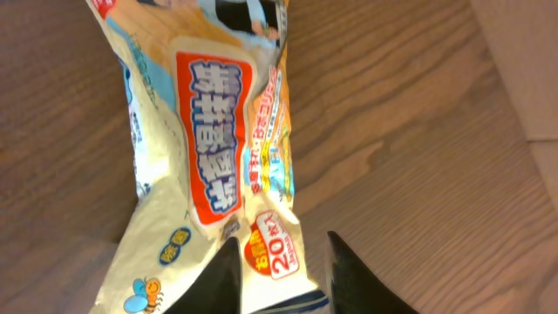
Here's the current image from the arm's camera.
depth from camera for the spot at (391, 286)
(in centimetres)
23.1 cm

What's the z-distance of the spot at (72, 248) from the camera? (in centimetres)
16.7 cm

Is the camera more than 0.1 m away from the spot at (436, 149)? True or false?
true

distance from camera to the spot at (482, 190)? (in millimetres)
264 mm

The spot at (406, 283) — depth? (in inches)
9.3 in

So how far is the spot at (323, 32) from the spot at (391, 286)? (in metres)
0.213 m

